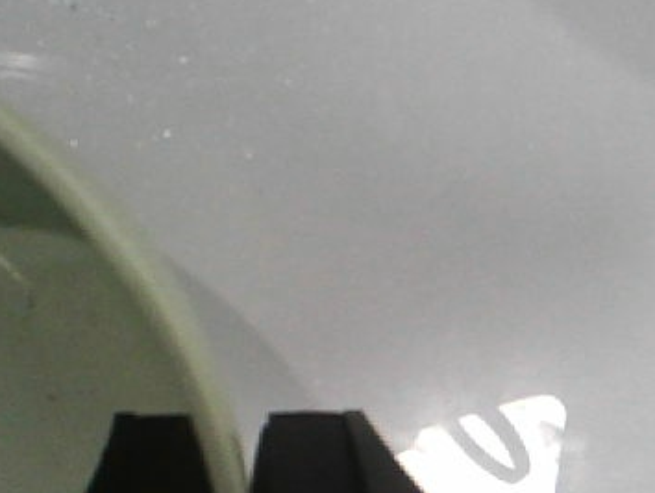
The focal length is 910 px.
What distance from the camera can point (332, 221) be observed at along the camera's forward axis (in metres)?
0.156

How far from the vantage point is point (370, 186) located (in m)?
0.156

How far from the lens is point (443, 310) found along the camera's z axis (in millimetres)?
159

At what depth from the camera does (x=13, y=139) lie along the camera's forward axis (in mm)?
150

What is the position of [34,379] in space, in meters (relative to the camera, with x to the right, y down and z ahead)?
(-0.048, 0.022, 0.146)

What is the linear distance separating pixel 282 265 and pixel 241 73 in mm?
33

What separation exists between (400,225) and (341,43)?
0.032m

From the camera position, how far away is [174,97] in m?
0.152

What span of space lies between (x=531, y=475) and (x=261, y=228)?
63mm

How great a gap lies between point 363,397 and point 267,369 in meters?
0.017

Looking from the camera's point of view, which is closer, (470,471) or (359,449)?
(359,449)

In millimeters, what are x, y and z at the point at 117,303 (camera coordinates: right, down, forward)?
(-35, 9, 148)

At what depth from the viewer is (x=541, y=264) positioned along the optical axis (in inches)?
6.26

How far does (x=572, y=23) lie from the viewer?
15.4 centimetres

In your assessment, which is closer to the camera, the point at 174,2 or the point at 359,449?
the point at 359,449

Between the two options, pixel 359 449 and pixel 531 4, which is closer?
pixel 359 449

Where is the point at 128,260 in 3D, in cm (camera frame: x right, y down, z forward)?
(-3.3, 0.2, 15.0)

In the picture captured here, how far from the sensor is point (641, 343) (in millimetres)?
162

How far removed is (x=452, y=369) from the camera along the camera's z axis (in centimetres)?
16.1

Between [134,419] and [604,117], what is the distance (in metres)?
0.094
